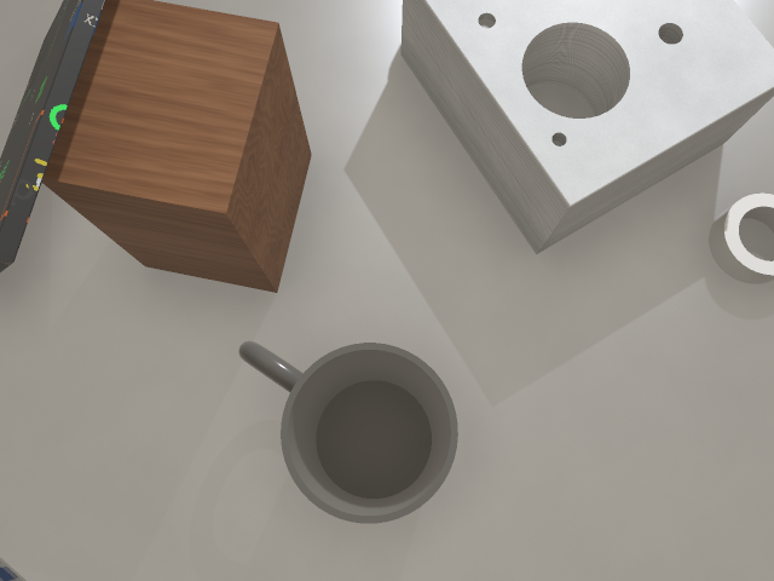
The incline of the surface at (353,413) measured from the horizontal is 0°.
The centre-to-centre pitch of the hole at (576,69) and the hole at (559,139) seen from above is 3.9 cm.
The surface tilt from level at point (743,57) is 0°.
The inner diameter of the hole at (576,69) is 5.4 cm.
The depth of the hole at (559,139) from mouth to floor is 0.8 cm.
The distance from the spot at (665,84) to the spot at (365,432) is 23.5 cm.
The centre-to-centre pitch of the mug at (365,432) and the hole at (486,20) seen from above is 21.2 cm.
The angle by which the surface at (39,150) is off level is 37°.
